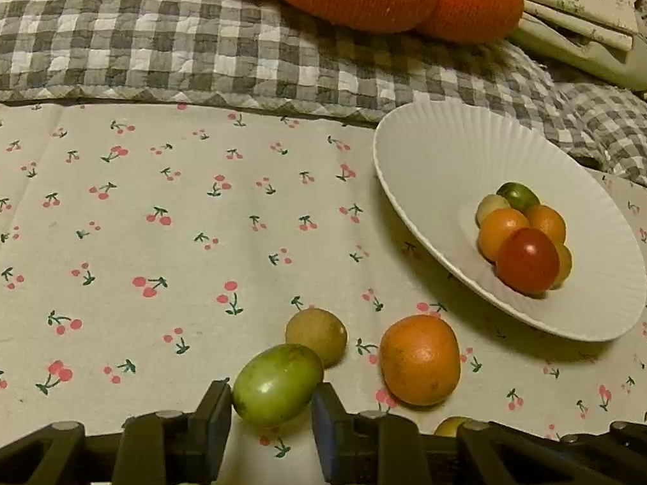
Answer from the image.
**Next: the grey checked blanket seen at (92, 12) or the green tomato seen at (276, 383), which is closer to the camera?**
the green tomato

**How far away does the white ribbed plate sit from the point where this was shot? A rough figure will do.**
approx. 32 cm

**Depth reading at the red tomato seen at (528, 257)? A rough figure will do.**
approx. 23 cm

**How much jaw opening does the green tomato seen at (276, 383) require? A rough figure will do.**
approx. 3 cm

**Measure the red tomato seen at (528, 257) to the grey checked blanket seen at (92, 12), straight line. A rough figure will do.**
approx. 34 cm

